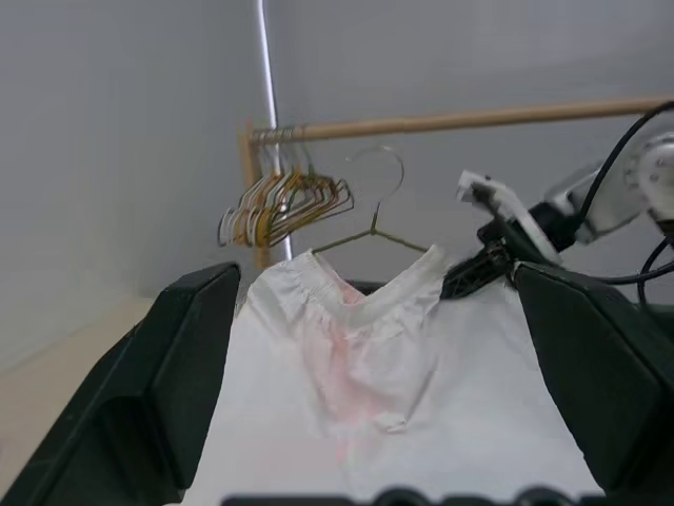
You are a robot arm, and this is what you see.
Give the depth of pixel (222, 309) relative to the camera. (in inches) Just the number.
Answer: 3.6
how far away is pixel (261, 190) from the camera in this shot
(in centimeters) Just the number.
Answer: 74.1
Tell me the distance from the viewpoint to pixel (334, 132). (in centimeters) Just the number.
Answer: 75.7
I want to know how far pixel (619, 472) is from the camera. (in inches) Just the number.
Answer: 2.7
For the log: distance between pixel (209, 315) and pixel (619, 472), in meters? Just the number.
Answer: 0.078
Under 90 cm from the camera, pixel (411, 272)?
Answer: yes
